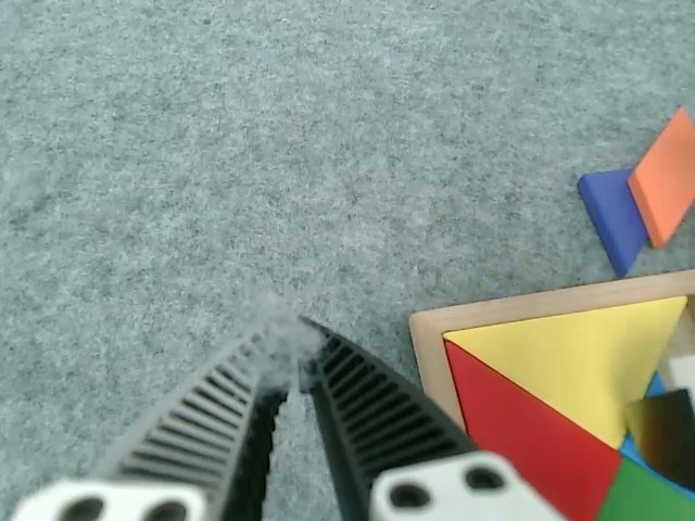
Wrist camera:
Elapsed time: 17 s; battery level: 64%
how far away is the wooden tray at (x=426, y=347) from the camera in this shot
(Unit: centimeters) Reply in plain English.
Roughly 17.2 centimeters from the viewpoint.
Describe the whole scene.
A gripper with ribbed fingers reaches in from the bottom of the view over a grey, felt-like surface. At the lower right is a light wooden frame holding brightly coloured flat puzzle pieces, including large yellow and red triangles. A blue piece and an orange piece lie loose above the frame.
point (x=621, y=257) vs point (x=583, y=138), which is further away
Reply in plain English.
My answer is point (x=583, y=138).
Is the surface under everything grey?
Yes, the surface is a speckled grey.
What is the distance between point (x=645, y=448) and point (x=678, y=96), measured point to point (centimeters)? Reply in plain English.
Around 18.2 centimeters, point to point.
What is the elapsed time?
The elapsed time is 17 s.
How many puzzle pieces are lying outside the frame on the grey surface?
Two pieces.
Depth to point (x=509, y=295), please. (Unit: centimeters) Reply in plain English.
That's 18.9 centimeters.
